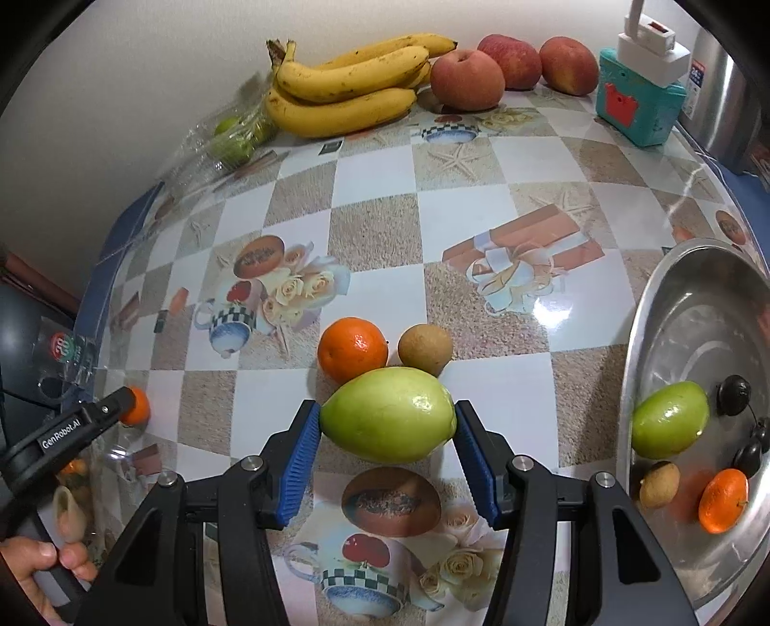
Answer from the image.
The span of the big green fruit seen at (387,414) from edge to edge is four centimetres.
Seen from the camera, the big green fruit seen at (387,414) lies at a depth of ten centimetres.
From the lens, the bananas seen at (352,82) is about twenty-one centimetres away.
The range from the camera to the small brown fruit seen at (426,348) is fourteen centimetres.
